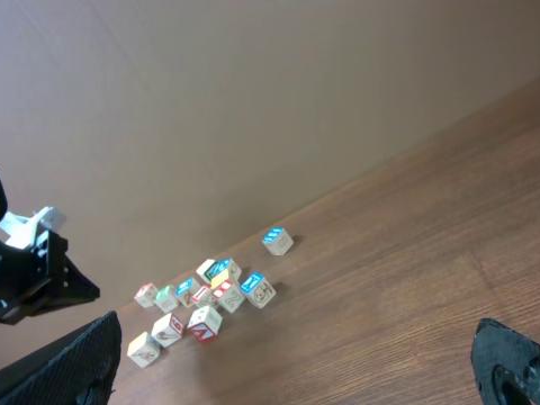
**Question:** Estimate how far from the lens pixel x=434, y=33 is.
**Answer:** It's about 50.9 centimeters away.

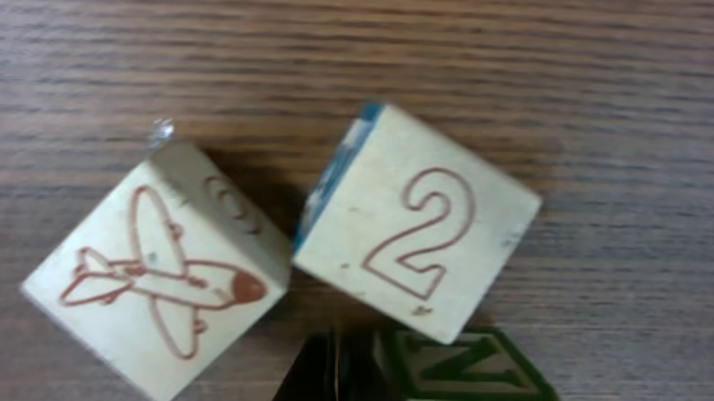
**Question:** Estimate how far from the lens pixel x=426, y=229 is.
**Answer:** It's about 7.6 centimeters away.

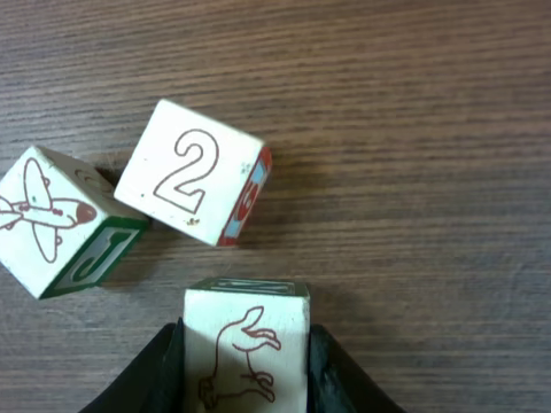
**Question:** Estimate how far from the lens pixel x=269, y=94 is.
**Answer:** It's about 12.5 centimeters away.

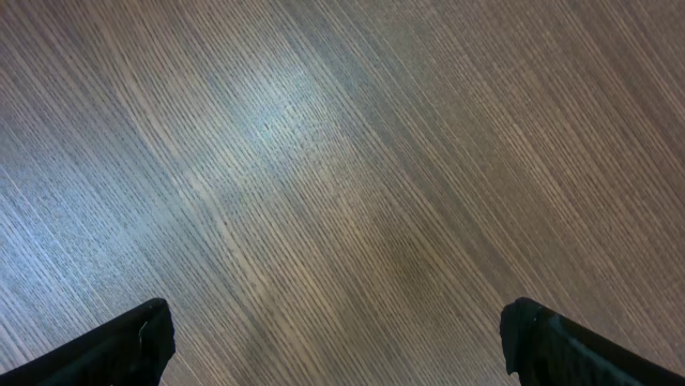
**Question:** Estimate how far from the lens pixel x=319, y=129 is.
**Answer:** It's about 20.5 centimeters away.

